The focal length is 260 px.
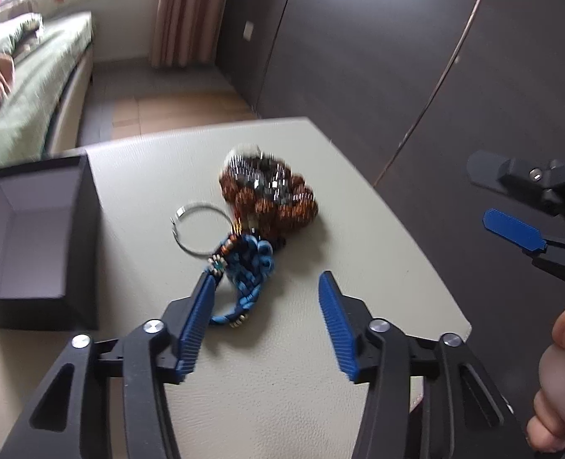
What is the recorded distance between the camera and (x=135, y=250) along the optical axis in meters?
0.176

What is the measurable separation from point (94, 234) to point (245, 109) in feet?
4.004

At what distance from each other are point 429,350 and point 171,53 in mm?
1690

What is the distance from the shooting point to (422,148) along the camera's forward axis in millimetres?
550

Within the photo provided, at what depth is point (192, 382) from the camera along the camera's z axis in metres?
0.137

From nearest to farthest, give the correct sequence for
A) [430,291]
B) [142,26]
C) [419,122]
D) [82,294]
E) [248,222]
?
[82,294] < [248,222] < [430,291] < [419,122] < [142,26]

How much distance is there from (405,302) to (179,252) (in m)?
0.208

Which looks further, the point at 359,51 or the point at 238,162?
the point at 359,51

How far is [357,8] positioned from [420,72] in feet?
0.996

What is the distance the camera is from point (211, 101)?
3.835 feet

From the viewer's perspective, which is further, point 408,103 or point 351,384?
point 408,103

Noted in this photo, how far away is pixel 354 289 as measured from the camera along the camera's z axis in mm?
216

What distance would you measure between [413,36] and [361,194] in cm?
52.3

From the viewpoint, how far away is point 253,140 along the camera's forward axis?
0.972ft

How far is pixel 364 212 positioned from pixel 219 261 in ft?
0.562

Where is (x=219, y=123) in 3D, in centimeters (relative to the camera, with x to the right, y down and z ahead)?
(-28.3, -47.8, 106.7)

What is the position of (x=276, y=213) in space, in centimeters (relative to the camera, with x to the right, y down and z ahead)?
(-0.5, -1.3, 20.8)

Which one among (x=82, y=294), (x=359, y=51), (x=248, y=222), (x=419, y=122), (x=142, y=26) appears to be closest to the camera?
(x=82, y=294)

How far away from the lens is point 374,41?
0.543m

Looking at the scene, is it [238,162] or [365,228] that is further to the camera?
[365,228]

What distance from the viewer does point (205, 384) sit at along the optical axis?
13.8cm

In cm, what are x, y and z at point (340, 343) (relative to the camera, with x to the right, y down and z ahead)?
(2.1, 4.1, 8.4)

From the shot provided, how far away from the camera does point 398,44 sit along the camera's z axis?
1.609ft
